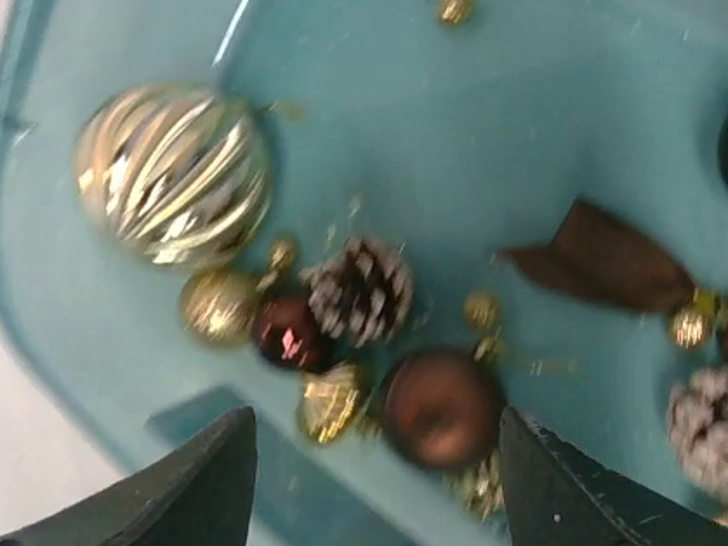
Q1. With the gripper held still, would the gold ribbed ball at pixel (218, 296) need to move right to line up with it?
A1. yep

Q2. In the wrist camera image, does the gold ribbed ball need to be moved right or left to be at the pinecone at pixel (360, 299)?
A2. right

